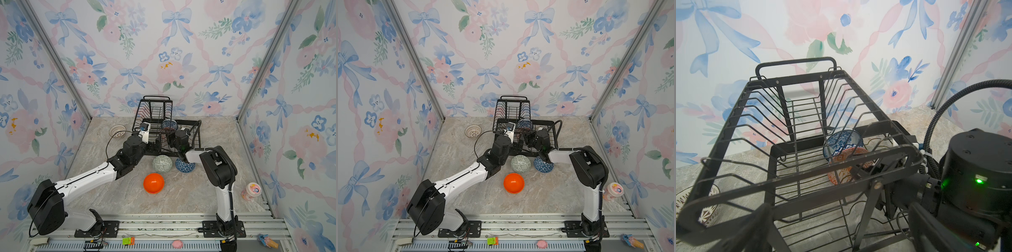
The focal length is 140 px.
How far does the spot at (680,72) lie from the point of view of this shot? Around 326 mm
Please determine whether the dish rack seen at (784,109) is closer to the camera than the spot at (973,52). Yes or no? Yes
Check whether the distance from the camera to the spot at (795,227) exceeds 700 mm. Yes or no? No
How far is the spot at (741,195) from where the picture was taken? Around 84 mm
